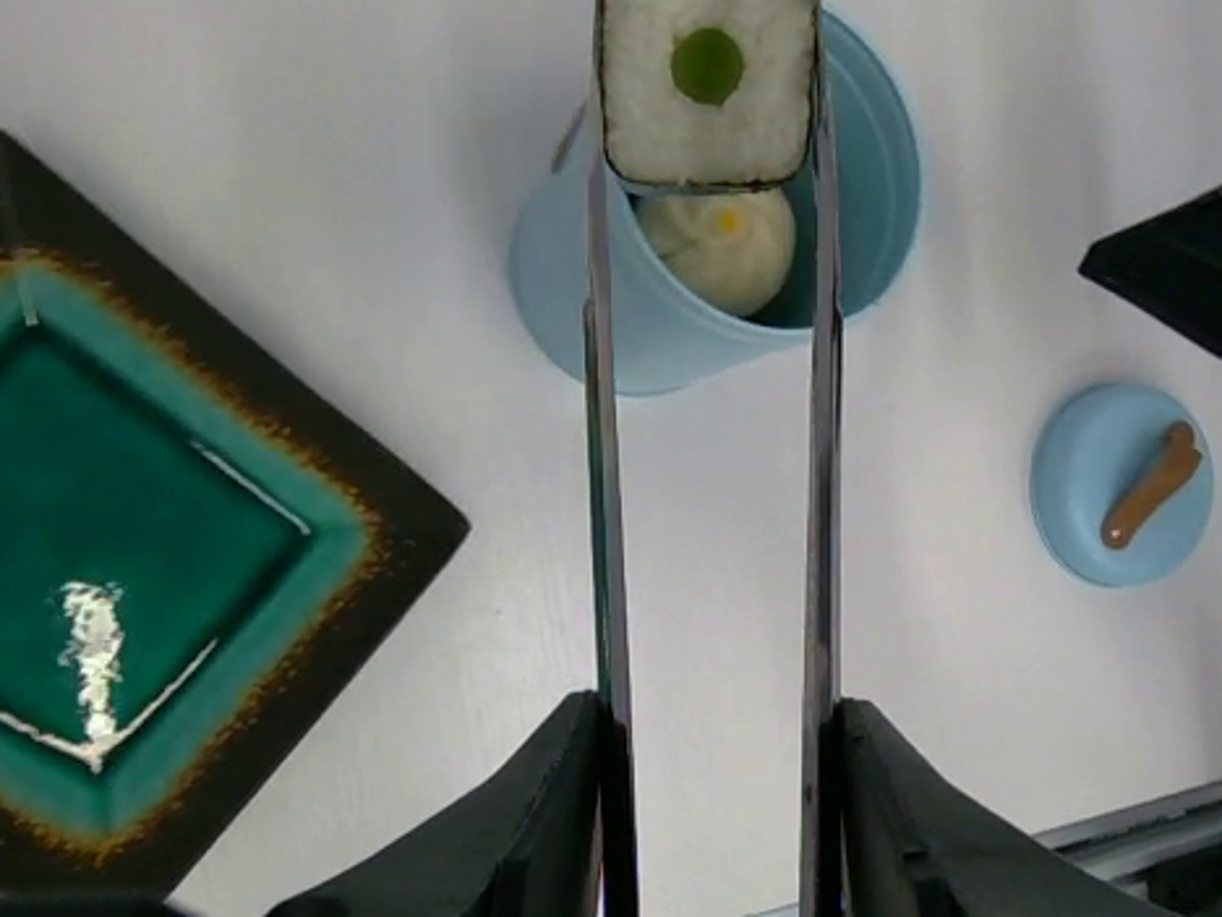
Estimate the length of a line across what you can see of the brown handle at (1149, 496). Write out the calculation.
Real span: about 7.7 cm
Endpoints: (1112, 549), (1195, 431)
Span in the image = sqrt((1195 - 1112)^2 + (549 - 431)^2) = 144 px
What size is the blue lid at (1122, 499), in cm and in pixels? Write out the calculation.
Real span: about 10.6 cm
Endpoints: (1122, 385), (1122, 586)
Span in the image = 586 - 385 = 201 px
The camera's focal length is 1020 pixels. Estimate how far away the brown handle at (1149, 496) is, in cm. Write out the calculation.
Depth = focal length * real span / span in the image = 1020 * 7.7 / 144 = 54.5 cm
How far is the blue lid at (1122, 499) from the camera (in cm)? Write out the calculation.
Depth = focal length * real span / span in the image = 1020 * 10.6 / 201 = 53.8 cm
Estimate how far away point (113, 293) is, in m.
0.354
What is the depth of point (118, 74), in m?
0.367
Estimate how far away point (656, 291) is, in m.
0.306
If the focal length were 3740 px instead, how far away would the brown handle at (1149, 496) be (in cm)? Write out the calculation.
Depth = focal length * real span / span in the image = 3740 * 7.7 / 144 = 200.0 cm
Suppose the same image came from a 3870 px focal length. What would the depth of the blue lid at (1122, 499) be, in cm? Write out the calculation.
Depth = focal length * real span / span in the image = 3870 * 10.6 / 201 = 204.1 cm
